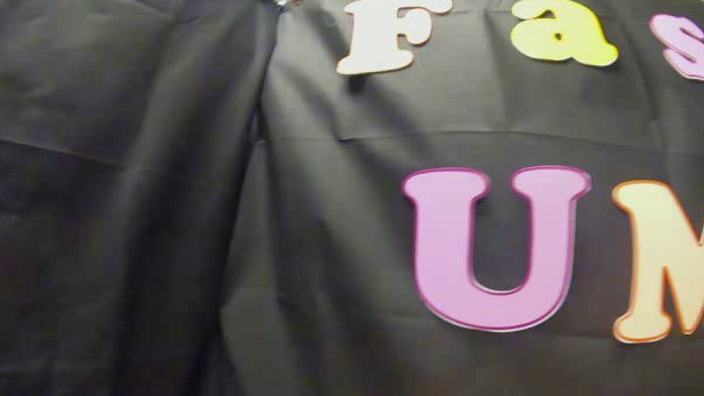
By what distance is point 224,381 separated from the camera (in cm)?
69.8

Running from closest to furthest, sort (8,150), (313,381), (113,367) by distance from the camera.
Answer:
(8,150) → (113,367) → (313,381)

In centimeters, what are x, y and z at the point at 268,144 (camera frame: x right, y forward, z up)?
(-18.9, 84.5, 14.5)

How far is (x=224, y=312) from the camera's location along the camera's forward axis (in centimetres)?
74.8

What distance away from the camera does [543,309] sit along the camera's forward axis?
52.3 cm

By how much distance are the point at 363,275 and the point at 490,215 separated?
27.3 centimetres

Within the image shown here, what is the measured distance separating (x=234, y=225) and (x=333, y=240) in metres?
0.24

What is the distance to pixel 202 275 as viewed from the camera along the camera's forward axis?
0.70m

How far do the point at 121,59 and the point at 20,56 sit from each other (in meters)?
0.20

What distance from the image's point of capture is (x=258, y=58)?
892 mm

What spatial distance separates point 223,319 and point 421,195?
517mm

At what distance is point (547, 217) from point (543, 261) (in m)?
0.08

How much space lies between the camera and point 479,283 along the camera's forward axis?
59.3 cm

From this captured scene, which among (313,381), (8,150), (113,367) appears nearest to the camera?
(8,150)

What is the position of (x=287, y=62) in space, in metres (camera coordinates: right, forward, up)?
(-0.154, 0.905, 0.408)

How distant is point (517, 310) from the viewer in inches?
21.36

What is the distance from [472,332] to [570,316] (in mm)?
177

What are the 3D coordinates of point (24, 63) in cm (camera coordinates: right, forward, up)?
(-50.9, 39.4, 28.8)

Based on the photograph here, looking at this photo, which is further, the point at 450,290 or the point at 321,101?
the point at 321,101

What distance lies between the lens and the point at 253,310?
0.75 metres

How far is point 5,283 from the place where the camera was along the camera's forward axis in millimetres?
353

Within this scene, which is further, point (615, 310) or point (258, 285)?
point (258, 285)

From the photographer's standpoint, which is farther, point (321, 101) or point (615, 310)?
point (321, 101)
